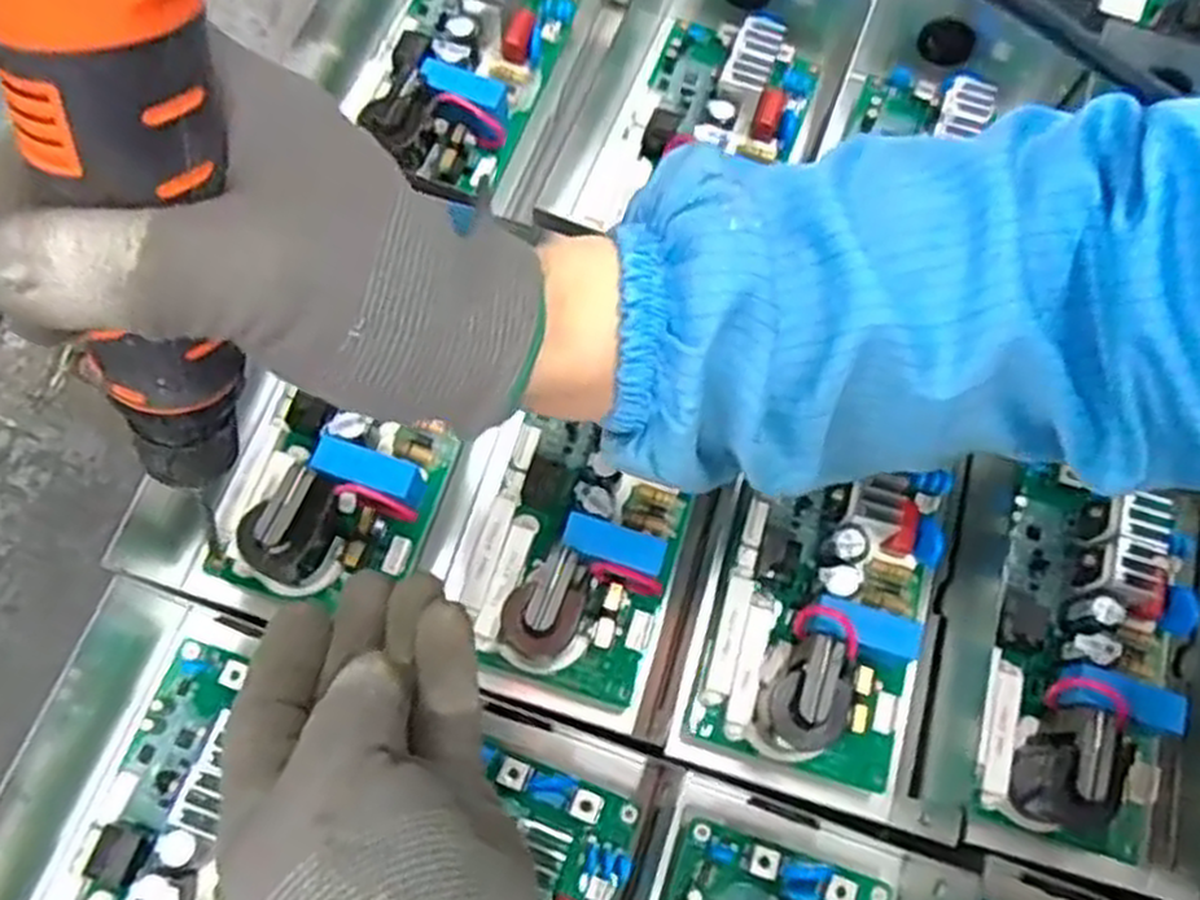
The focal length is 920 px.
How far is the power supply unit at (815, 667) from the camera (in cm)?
37.2
